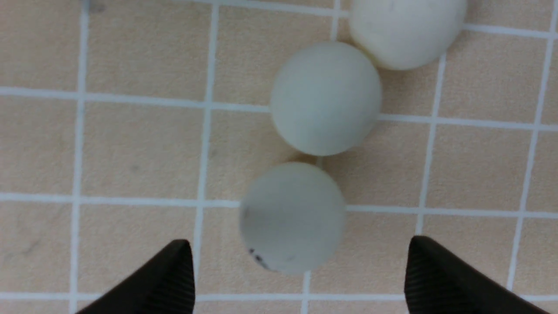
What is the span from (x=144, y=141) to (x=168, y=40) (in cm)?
4.0

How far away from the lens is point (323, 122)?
0.428ft

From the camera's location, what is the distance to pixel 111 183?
0.515ft

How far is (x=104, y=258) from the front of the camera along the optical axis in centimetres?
16.0

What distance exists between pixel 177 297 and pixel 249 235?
0.126ft

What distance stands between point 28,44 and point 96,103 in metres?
0.03

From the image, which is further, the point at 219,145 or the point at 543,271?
the point at 543,271

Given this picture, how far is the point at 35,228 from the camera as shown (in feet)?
0.51

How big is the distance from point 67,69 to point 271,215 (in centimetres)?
9.5

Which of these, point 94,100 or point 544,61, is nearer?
point 94,100

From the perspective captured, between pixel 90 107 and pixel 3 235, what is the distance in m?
0.06

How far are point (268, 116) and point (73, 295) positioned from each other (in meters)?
0.11

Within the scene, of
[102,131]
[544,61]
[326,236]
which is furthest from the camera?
[544,61]

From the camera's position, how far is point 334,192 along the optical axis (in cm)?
13.9

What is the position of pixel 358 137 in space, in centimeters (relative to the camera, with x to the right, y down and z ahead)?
(2.5, -0.9, 13.8)

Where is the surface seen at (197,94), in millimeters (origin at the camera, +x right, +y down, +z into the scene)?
(-36, -28, 157)

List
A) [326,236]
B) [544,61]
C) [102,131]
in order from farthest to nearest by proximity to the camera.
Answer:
[544,61] > [102,131] > [326,236]

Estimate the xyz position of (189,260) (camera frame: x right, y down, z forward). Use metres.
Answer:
(-0.027, 0.027, 0.111)

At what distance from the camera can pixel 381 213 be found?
0.17m

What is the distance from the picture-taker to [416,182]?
174mm

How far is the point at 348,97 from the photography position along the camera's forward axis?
12.9cm

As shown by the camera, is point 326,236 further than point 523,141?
No

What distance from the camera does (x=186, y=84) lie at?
0.16 m
